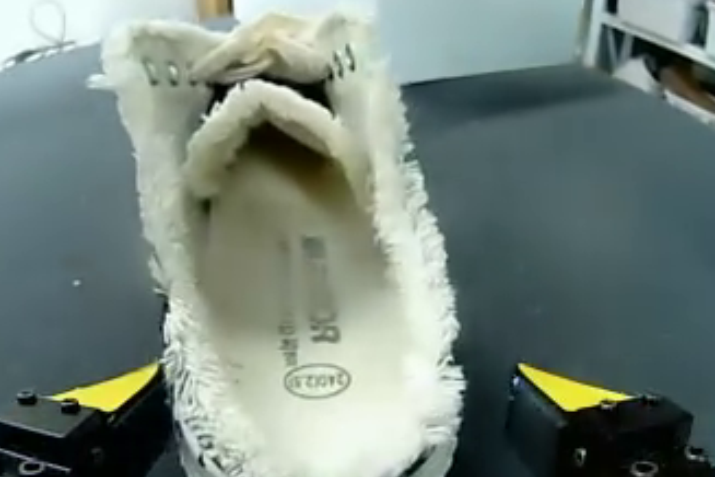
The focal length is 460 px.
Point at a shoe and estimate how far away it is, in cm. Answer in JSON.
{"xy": [298, 285], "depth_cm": 12.9}
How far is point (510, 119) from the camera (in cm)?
32.8
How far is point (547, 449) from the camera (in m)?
0.079
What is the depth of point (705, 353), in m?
0.141
